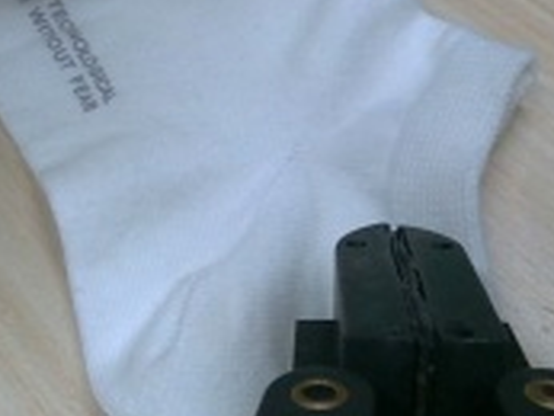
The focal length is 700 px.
Q: what is distance of the surface at (296, 88) to the camera
In inches, please.
A: 4.8 inches
Q: Check whether the distance from the camera to the cuff at (446, 123) exceeds 7.1 inches.
A: no
Q: Range to the surface at (401, 49)? In inches, please.
A: 4.8 inches
Q: Figure out whether the surface at (206, 225) or the surface at (545, 171) is nearer the camera.
A: the surface at (206, 225)
Q: Work out how far the surface at (520, 72) is from the camera's viewpoint. In inches, please.
A: 5.1 inches
Q: the depth at the surface at (251, 126)? In inches, please.
A: 4.6 inches
Q: How far off is the surface at (321, 46) from whoever took this picture? In inches, please.
A: 5.0 inches
